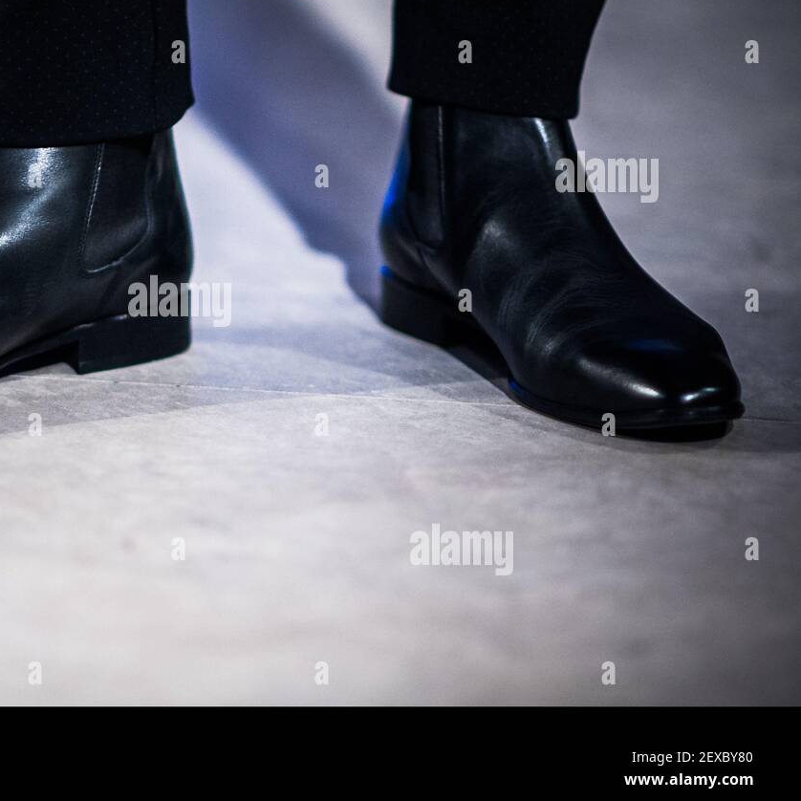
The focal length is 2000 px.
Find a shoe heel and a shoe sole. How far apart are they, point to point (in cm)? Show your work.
Shoe heel: at (129, 342), depth ≈ 114.4 cm
Shoe sole: at (64, 348), depth ≈ 113.8 cm
Gap across the image ≈ 3.7 cm
Depth gap = 114.4 - 113.8 = 0.6 cm
Distance = √(gap across the image² + depth gap²) = √(3.7² + 0.6²) = 3.7 cm
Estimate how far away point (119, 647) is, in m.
0.855
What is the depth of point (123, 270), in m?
1.121
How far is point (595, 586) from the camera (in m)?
0.896
